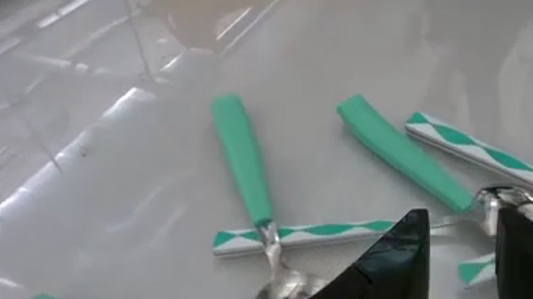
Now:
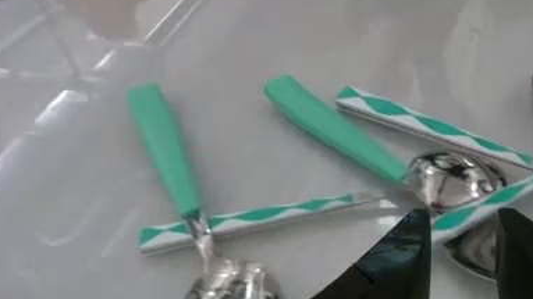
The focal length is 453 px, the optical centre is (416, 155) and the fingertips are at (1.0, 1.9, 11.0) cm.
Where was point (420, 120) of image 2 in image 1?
[488, 152]
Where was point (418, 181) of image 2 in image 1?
[482, 212]
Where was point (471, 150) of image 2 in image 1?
out of view
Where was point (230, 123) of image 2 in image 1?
[301, 137]
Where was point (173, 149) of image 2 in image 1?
[248, 158]
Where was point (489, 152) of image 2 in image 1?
out of view
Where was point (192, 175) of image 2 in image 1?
[266, 186]
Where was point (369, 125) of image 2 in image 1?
[437, 153]
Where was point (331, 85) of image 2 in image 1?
[401, 110]
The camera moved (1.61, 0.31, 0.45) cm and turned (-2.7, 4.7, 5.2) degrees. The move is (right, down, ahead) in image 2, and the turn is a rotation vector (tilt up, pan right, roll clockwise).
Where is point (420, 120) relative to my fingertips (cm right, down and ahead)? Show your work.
Match in image 1: (488, 152)
Lens distortion: small
Without the rotation = (488, 152) rotated by (2.7, -4.7, -5.2) degrees = (449, 126)
Disparity in x = 449 - 420 = 29 px
Pixels from centre = 449 - 416 = 33 px
Depth = (focal length * move right - pixels from centre * move ahead) / disparity = (453 * 1.61 - 33 * 0.45) / 29 = (729.33 - 14.85) / 29 = 714.48 / 29 = 24.6 cm
Right of the camera = (x - centre x) * depth / focal length = (420 - 416) * 24.6 / 453 = 0.2 cm
Down from the camera = (y - centre y) * depth / focal length = (120 - 155) * 24.6 / 453 = -1.9 cm
From the fingertips = (right, down, depth) - fingertips = (0.2, -1.9, 24.6) - (1.0, 1.9, 11.0) = (-0.8, -3.8, 13.6) cm
Between the fingers? no
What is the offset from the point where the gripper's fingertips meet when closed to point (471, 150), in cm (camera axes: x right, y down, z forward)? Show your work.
Match in image 1: out of view, so can't triangulate
Depth by eye ≈ 23.8 cm
Right of the camera = (x - centre x) * depth / focal length = (471 - 416) * 23.8 / 453 = 2.9 cm
Down from the camera = (y - centre y) * depth / focal length = (150 - 155) * 23.8 / 453 = -0.3 cm
From the fingertips = (right, down, depth) - fingertips = (2.9, -0.3, 23.8) - (1.0, 1.9, 11.0) = (1.9, -2.2, 12.8) cm
Between the fingers? no
